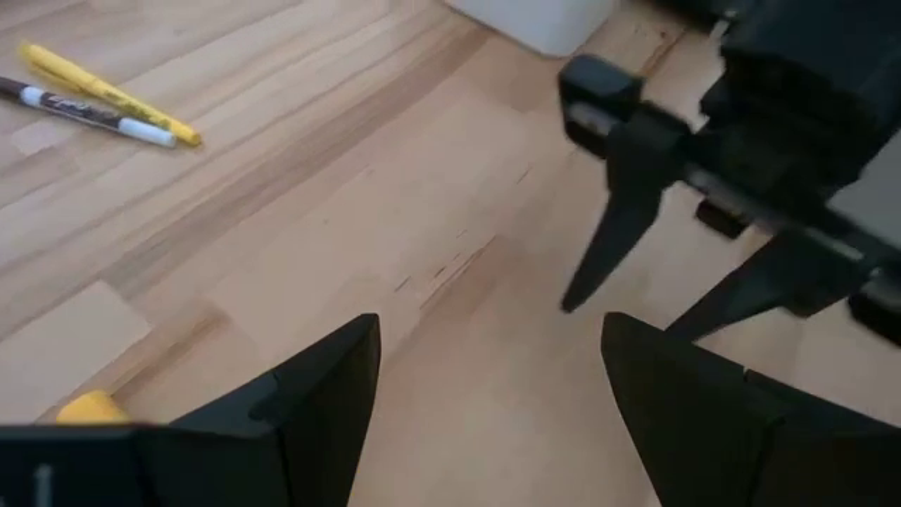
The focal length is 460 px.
Must the jaws be moved left so they line up with the yellow marker at 48,64? -> yes
Give me the range from the camera to the yellow marker at 48,64. [m] Use a full sentence. -> The distance between the lens and the yellow marker at 48,64 is 0.283 m.
Robot, how far up or down in your own frame do you need to shift to line up with the yellow marker at 48,64 (m)? Use a full sentence. -> In gripper coordinates, the vertical delta from the gripper's pointing axis to the yellow marker at 48,64 is 0.073 m up.
